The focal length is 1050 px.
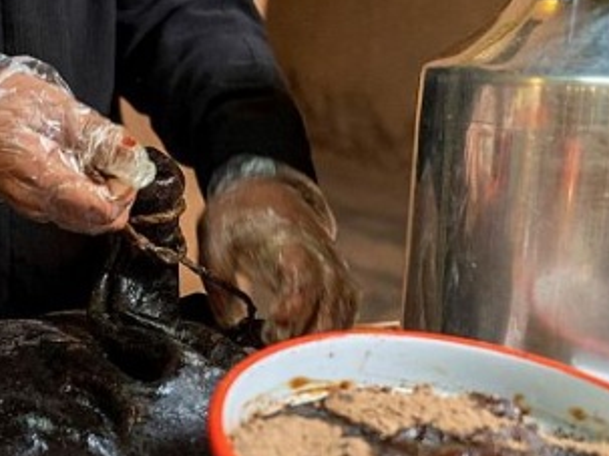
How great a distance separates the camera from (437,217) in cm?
95

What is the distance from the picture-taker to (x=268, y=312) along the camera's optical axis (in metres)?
1.12

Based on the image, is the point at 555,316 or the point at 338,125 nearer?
the point at 555,316

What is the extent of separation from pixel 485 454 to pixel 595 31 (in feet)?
1.14

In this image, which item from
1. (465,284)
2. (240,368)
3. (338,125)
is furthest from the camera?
(338,125)

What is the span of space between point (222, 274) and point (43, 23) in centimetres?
40

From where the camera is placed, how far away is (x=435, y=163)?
95 centimetres

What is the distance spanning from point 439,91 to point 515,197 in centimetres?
13

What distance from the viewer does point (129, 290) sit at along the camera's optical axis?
998mm

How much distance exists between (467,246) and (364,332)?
138mm

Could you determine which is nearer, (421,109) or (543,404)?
(543,404)

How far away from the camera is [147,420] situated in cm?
85

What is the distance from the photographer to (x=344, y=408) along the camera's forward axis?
2.39 feet

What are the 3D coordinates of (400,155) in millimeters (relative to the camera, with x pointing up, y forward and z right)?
(152, 2298, 196)

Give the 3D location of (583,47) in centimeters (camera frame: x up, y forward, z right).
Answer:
(13, 84, 20)

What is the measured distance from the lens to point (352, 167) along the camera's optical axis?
2443mm

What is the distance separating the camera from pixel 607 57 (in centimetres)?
82

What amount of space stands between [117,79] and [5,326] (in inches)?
26.0

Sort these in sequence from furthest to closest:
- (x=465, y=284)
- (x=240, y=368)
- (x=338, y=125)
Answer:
1. (x=338, y=125)
2. (x=465, y=284)
3. (x=240, y=368)

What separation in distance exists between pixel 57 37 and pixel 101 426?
635 mm

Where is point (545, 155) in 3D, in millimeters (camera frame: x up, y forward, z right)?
(54, 836, 177)

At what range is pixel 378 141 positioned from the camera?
236 cm
